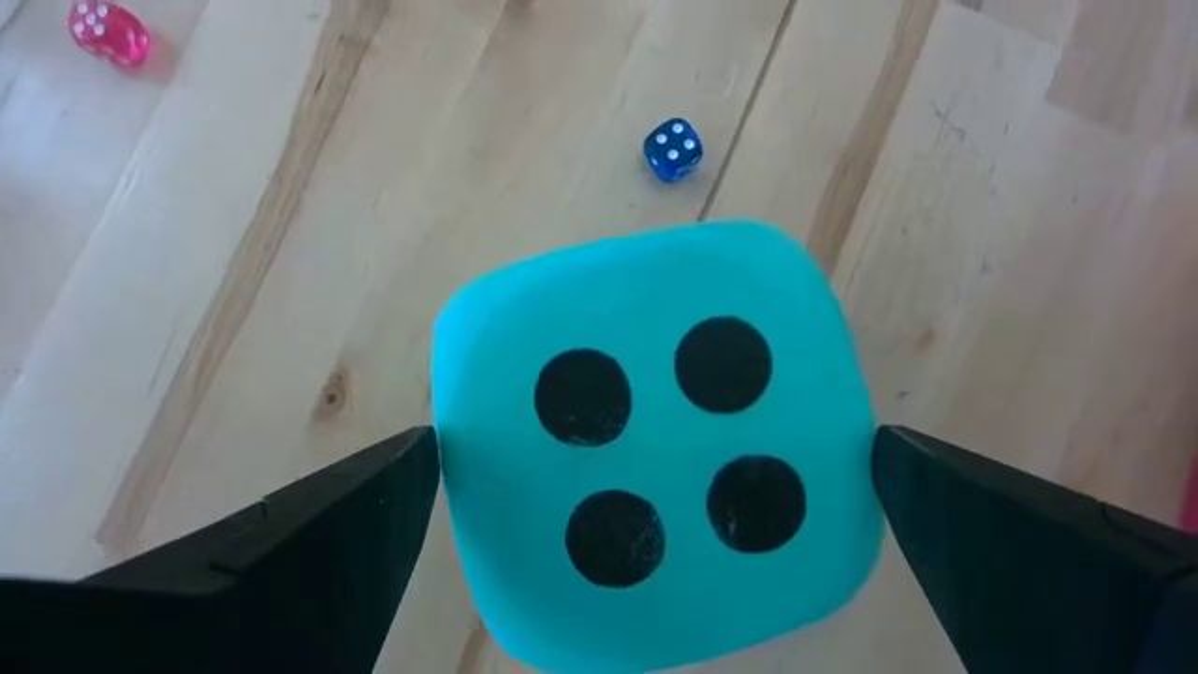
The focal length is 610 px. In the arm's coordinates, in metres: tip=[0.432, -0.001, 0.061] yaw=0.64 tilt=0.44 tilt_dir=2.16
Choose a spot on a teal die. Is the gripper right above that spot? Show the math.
Teal die: pixel (656, 418)
Going straight down, the gripper lands at: (659, 447)
Gap right in the picture: about -0.001 m
Gap up in the picture: about 0.006 m
Picture right, in the arm's axes = (cos(yaw), sin(yaw)) = (cos(0.64), sin(0.64)) = (0.802, 0.597)
Picture up, in the arm's axes = (-sin(yaw), cos(yaw)) = (-0.597, 0.802)
Move = gap right * picture right + gap up * picture up = -0.001 * (0.802, 0.597) + 0.006 * (-0.597, 0.802) = (-0.004, 0.004) m
Goal = tip + move = (0.432, -0.001) + (-0.004, 0.004) = (0.428, 0.003) m
Length of the move = sqrt((-0.004)^2 + 0.004^2) = 0.006 m
Lined up (within 0.02 m)? 0.006 < 0.02, so yes
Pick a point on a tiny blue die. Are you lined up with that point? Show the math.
Tiny blue die: pixel (671, 143)
Going straight down, the gripper lands at: (659, 447)
Gap right in the picture: about 0.011 m
Gap up in the picture: about 0.084 m
Picture right, in the arm's axes = (cos(yaw), sin(yaw)) = (cos(0.64), sin(0.64)) = (0.802, 0.597)
Picture up, in the arm's axes = (-sin(yaw), cos(yaw)) = (-0.597, 0.802)
Move = gap right * picture right + gap up * picture up = 0.011 * (0.802, 0.597) + 0.084 * (-0.597, 0.802) = (-0.041, 0.074) m
Goal = tip + move = (0.432, -0.001) + (-0.041, 0.074) = (0.391, 0.073) m
Length of the move = sqrt((-0.041)^2 + 0.074^2) = 0.085 m
Lined up (within 0.02 m)? 0.085 >= 0.02, so no
